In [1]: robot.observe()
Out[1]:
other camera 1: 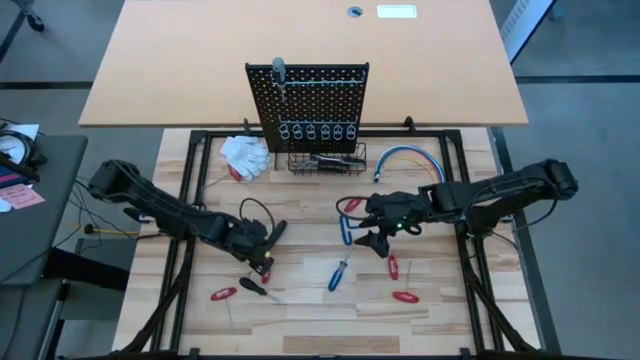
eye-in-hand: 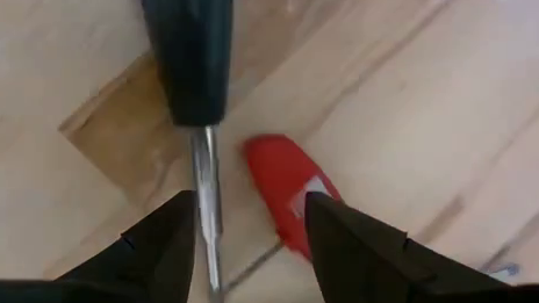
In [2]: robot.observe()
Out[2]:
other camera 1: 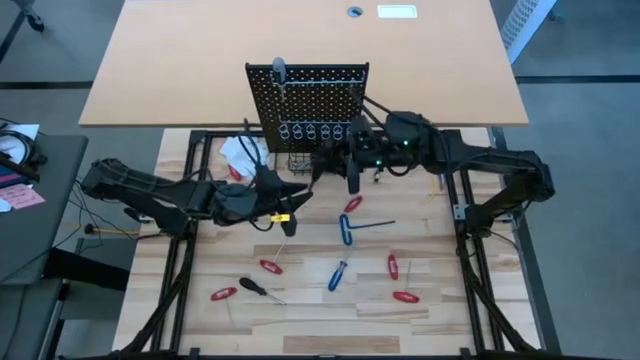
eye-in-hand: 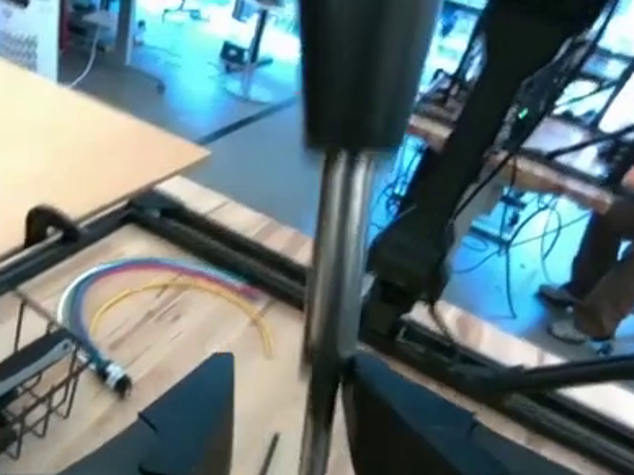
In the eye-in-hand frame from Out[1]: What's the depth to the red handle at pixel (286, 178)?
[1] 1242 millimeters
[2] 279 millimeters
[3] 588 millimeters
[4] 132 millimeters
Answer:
[4]
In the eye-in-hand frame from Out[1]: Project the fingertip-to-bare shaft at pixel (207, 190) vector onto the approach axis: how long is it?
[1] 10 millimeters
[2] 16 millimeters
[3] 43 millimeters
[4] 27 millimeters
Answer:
[4]
